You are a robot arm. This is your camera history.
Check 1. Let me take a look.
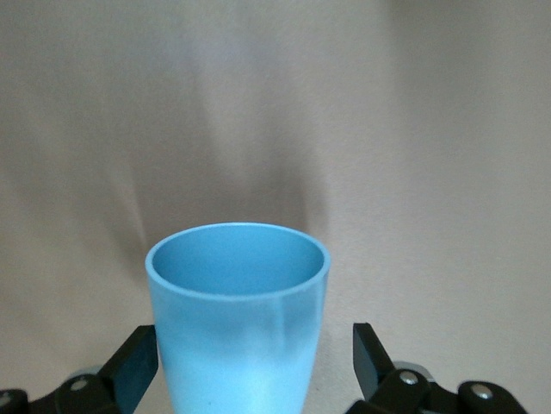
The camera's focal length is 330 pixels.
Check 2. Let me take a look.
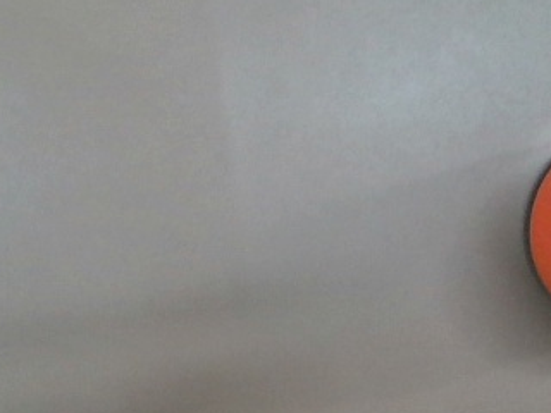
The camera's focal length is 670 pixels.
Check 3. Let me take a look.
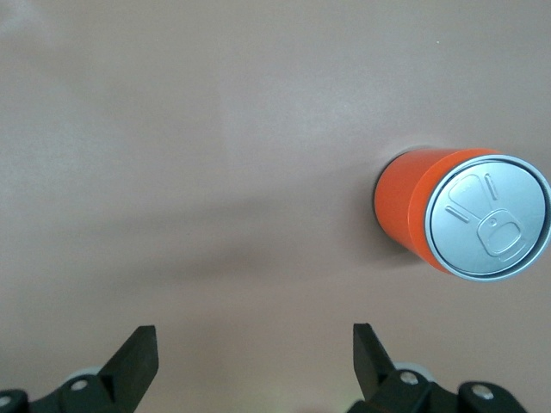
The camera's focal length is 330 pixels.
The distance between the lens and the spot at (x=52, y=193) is 63.0 cm.
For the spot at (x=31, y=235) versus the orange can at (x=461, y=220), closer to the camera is the orange can at (x=461, y=220).
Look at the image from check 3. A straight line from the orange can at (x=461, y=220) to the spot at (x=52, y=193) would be 69.6 cm long.
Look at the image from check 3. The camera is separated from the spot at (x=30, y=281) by 66.1 cm.
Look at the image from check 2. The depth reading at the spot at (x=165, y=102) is 62.1 cm.
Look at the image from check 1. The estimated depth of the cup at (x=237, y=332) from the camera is 11.7 cm.
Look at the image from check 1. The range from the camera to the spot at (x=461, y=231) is 20.5 cm.
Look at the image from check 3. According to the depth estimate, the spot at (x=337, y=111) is 59.8 cm from the camera.
